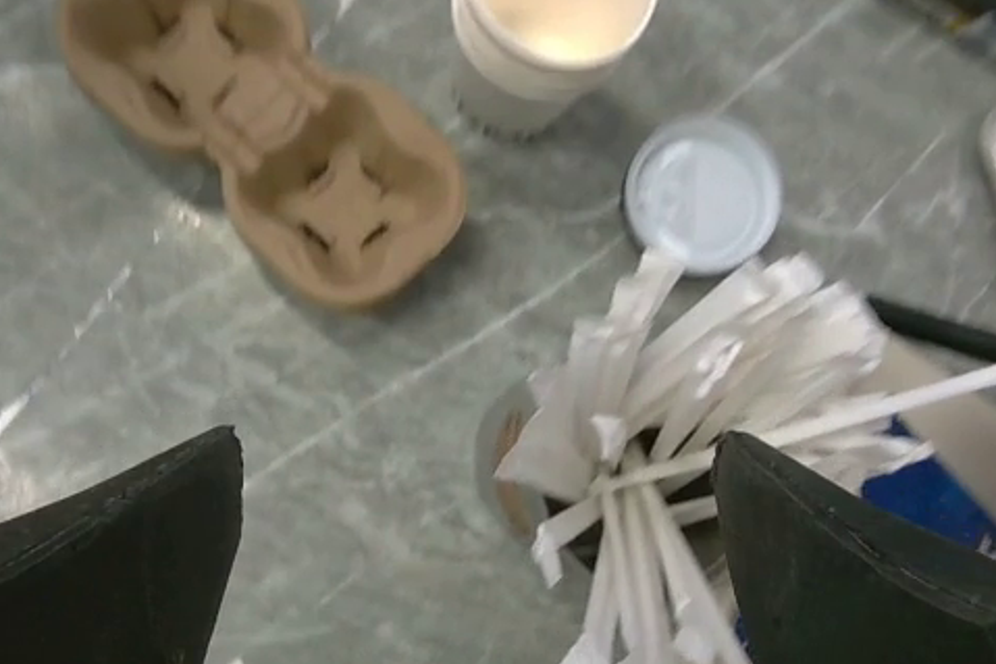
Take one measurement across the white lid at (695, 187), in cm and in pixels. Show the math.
Actual size: about 9.2 cm
Opposite edges: (639, 152), (771, 235)
Size in the image = sqrt((771 - 639)^2 + (235 - 152)^2) = 156 px
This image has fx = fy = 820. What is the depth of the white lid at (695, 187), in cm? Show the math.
Distance from the camera = focal length * actual size / size in the image = 820 * 9.2 / 156 = 48.4 cm
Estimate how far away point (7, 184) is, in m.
0.437
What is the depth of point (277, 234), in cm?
39.7
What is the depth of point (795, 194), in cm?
53.0
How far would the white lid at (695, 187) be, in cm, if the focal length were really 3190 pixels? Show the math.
Distance from the camera = focal length * actual size / size in the image = 3190 * 9.2 / 156 = 188.1 cm
